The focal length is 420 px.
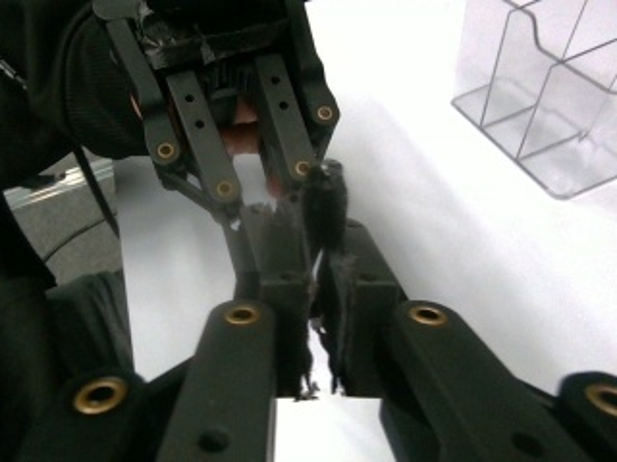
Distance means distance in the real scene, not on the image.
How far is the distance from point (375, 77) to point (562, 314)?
0.832ft

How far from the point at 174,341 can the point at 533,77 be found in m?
0.280

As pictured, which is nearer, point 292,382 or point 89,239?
point 292,382

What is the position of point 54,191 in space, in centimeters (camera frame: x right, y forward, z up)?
(-80.9, 126.5, 12.7)

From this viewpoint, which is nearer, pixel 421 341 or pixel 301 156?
pixel 421 341

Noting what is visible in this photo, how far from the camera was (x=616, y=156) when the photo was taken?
0.274 m

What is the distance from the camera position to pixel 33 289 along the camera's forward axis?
0.297 metres

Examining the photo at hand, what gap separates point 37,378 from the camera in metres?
0.254

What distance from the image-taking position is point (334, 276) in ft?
0.280

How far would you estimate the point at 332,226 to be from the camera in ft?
0.308

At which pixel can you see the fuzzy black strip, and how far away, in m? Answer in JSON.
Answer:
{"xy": [324, 203], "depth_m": 0.094}

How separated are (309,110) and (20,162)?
0.241 metres

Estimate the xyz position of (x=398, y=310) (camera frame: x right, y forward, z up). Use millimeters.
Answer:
(15, 75, -14)

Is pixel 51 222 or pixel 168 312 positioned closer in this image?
pixel 168 312

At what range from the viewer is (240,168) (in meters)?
0.354

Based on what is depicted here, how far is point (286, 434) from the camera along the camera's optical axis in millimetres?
231

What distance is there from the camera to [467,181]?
1.032 ft

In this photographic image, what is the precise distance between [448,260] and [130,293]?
0.732 feet
